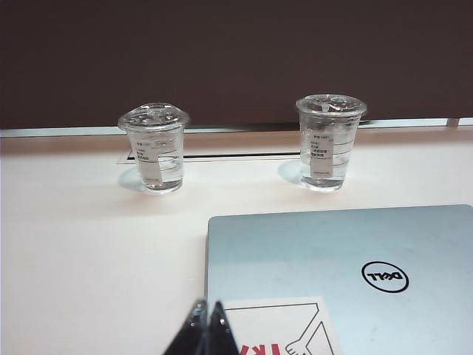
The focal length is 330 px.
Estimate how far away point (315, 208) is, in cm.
45.6
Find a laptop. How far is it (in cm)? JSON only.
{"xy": [389, 270], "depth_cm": 32.0}
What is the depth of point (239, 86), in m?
0.69
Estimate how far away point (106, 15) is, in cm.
61.0
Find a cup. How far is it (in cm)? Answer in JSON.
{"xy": [329, 117], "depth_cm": 44.1}
